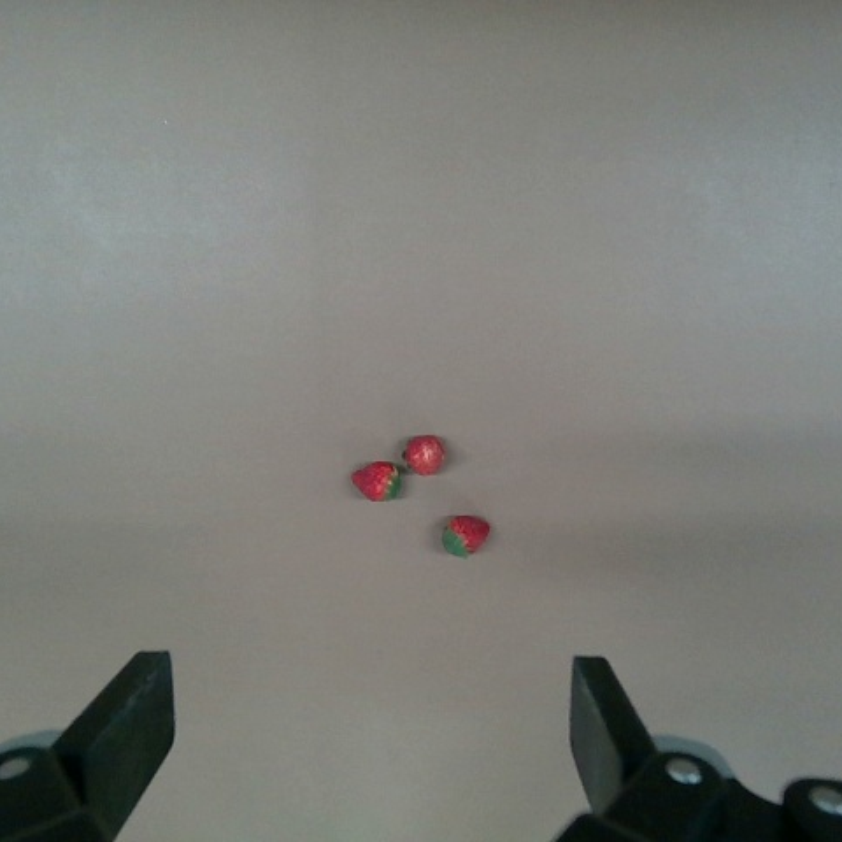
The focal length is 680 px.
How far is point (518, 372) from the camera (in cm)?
53.2
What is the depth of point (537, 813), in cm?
60.5
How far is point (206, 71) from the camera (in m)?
0.493
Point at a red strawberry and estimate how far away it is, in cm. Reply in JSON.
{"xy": [378, 481], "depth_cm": 52.5}
